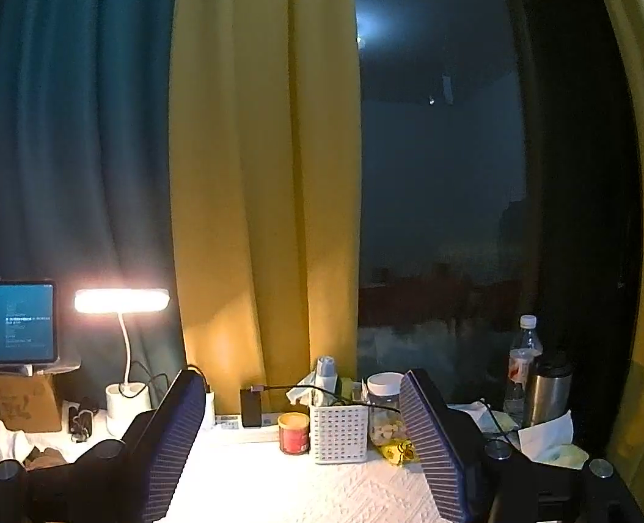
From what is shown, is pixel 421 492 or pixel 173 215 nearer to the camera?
pixel 421 492

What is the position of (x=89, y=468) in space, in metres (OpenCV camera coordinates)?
(-0.050, 0.045, 0.061)

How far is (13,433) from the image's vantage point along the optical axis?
17.24 inches

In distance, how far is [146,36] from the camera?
0.555 m

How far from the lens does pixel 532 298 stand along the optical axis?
0.979 meters

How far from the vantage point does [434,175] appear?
0.892m

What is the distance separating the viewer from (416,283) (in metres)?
0.908

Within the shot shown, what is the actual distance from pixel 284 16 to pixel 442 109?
0.484m

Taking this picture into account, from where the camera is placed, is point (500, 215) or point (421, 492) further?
point (500, 215)

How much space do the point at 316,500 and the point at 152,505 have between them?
0.512 metres

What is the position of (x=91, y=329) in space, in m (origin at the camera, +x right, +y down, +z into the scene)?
(-0.448, 0.130, 0.630)

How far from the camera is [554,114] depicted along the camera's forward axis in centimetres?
88.3

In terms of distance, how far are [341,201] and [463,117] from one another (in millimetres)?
556

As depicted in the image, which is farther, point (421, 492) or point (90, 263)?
point (90, 263)

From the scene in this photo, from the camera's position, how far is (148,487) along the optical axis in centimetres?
6.2

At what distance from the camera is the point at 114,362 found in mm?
651

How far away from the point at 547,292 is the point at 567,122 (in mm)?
492

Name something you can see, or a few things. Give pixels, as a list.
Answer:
- garment (42, 460)
